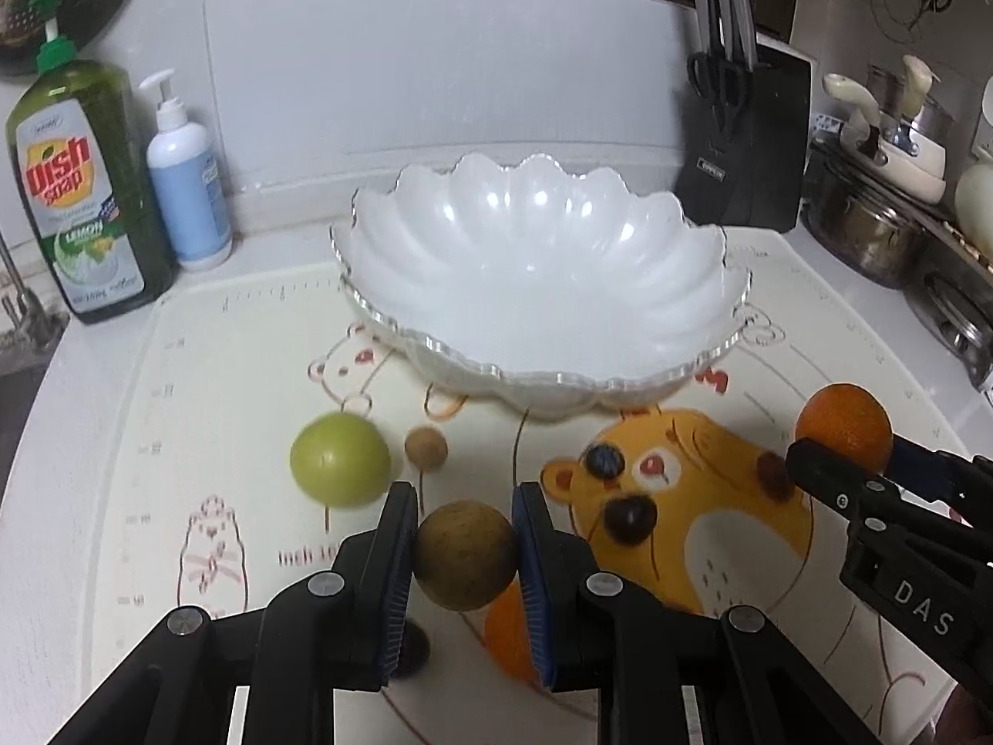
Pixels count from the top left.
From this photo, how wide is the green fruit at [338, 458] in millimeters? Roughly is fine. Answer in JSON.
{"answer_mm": 47}
